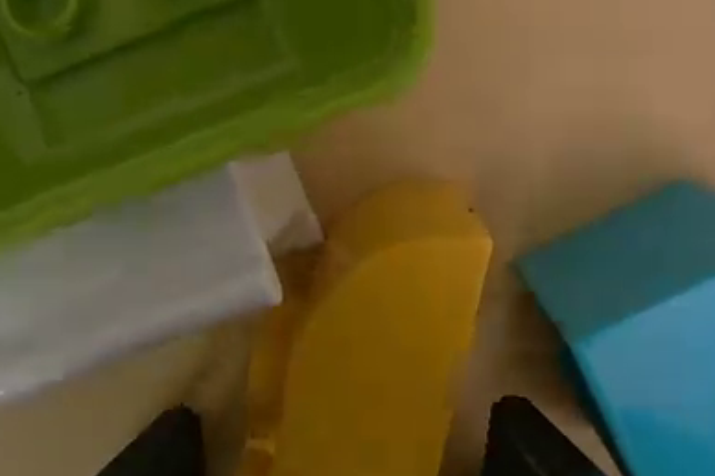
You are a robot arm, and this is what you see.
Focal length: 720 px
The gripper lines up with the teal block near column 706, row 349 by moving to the right.
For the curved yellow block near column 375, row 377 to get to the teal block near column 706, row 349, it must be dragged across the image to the right.
